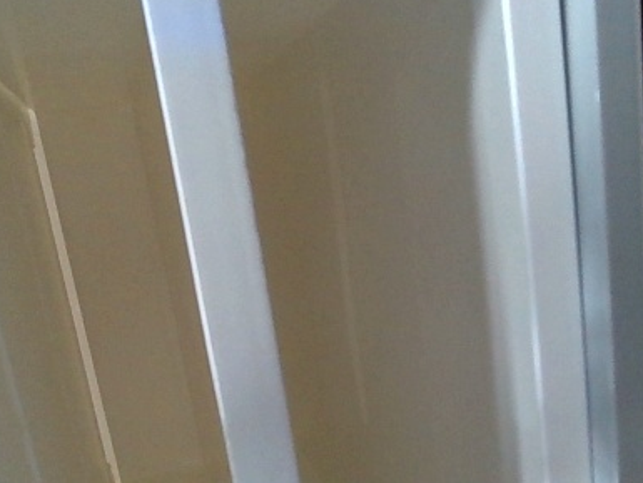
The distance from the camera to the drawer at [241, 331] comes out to 10.5 centimeters.
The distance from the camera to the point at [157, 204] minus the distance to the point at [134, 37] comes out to 14.2 centimeters.
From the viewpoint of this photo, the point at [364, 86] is 21.9 centimeters away.
